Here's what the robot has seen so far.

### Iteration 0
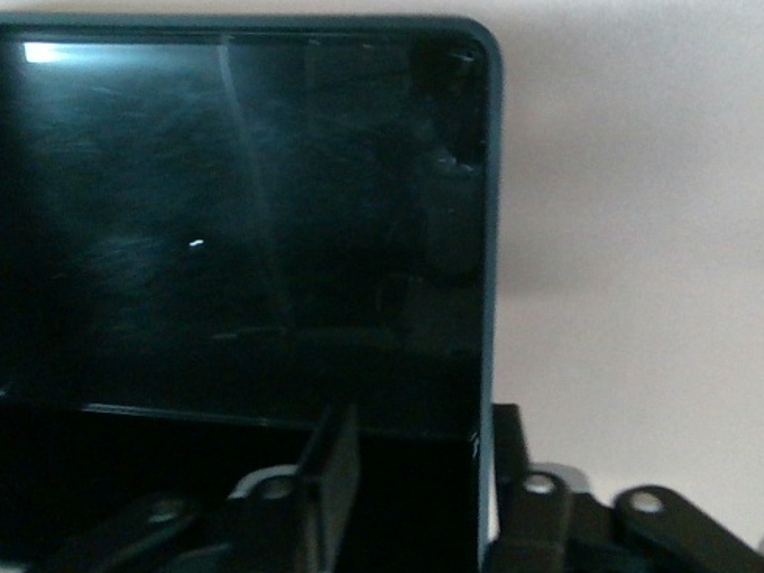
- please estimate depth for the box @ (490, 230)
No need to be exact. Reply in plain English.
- 21 cm from the camera.
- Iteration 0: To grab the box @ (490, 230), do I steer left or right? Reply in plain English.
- Easy: right.

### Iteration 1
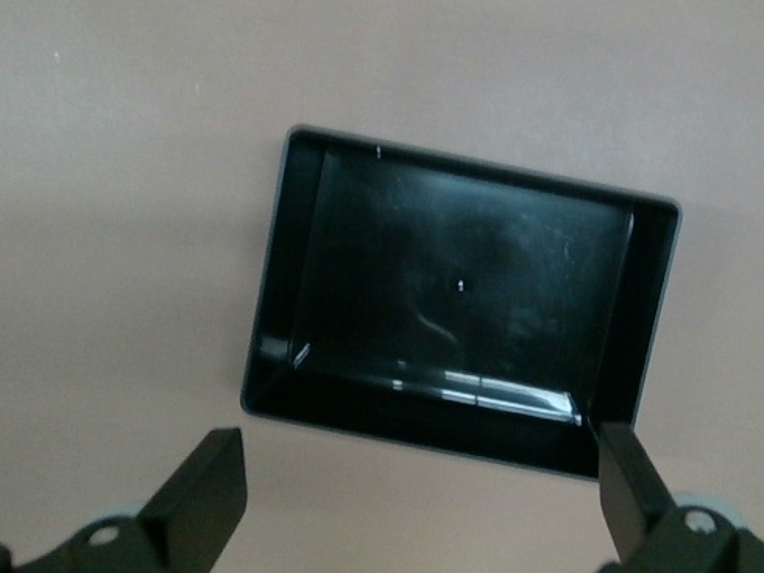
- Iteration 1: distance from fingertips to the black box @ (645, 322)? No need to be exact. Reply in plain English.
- 38 cm, roughly.
